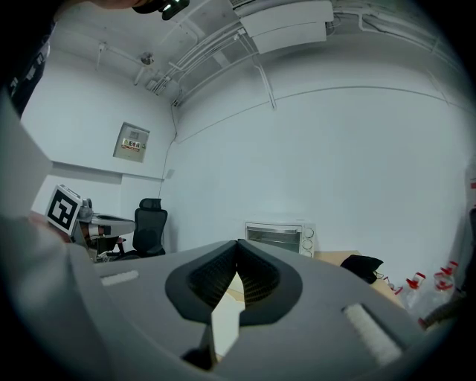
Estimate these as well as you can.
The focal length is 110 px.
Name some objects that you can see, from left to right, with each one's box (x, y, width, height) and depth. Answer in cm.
1. black office chair: [116, 199, 52, 61]; 120.6 cm
2. white toaster oven: [245, 221, 71, 36]; 53.6 cm

